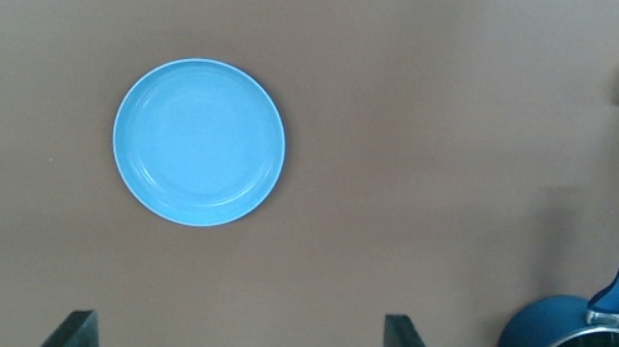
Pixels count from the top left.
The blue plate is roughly 204 mm across.
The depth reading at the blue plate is 585 mm.
